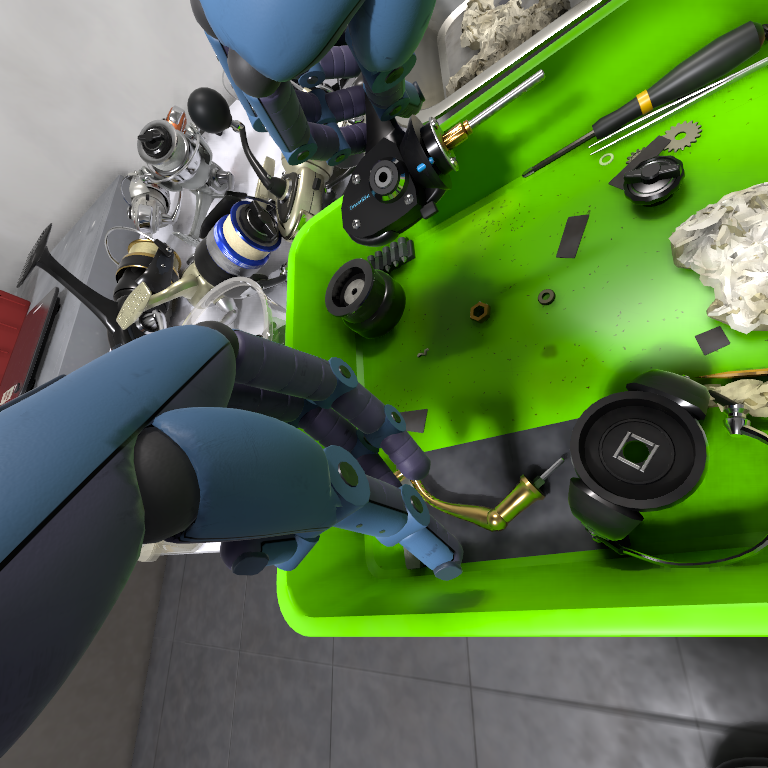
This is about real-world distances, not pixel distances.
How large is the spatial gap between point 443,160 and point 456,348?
11.0 cm

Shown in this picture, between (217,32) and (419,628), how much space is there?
22.5 centimetres

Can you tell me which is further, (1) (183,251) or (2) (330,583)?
(1) (183,251)

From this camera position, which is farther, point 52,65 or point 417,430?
point 52,65

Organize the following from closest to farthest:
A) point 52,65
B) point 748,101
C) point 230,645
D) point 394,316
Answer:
point 748,101, point 394,316, point 52,65, point 230,645

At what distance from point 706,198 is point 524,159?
0.108 metres

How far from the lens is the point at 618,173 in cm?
24.2

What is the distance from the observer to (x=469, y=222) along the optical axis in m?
0.301

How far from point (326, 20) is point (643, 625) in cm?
20.3

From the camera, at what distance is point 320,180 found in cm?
38.8

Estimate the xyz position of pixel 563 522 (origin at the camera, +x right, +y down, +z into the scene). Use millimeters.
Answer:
(86, 66, 206)

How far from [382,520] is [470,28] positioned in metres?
0.393

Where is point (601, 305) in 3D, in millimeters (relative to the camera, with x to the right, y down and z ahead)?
(115, -41, 227)

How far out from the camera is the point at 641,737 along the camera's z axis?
0.724m

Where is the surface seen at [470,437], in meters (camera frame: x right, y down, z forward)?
(0.050, 0.031, 0.250)

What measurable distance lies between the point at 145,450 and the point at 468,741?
110.1 cm

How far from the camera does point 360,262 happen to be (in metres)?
0.301

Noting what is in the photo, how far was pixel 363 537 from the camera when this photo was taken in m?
0.271

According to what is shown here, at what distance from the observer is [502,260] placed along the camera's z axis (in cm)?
27.4

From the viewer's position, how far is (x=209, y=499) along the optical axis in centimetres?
8.3

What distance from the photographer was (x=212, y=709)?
4.419 feet

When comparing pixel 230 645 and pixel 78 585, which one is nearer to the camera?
pixel 78 585

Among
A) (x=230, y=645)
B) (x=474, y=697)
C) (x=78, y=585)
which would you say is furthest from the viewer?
(x=230, y=645)
